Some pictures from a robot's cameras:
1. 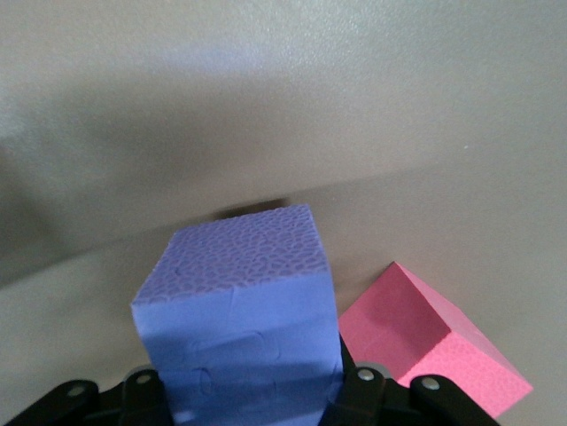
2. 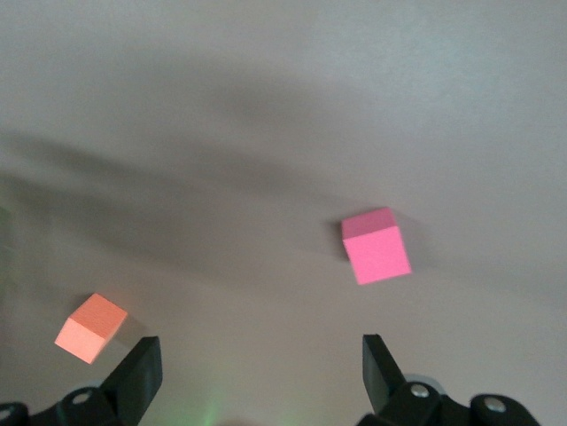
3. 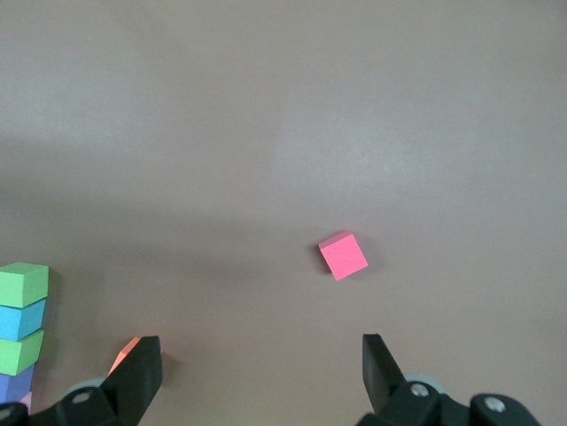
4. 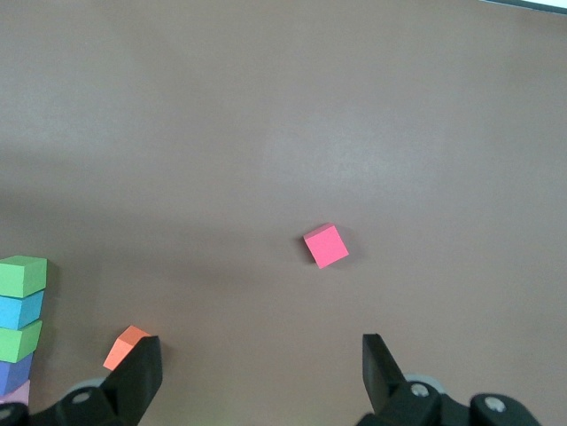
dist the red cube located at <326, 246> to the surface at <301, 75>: 32.3 cm.
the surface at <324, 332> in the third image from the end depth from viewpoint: 49.6 cm.
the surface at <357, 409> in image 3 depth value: 65.1 cm.
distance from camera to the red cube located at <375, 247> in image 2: 37.2 cm.
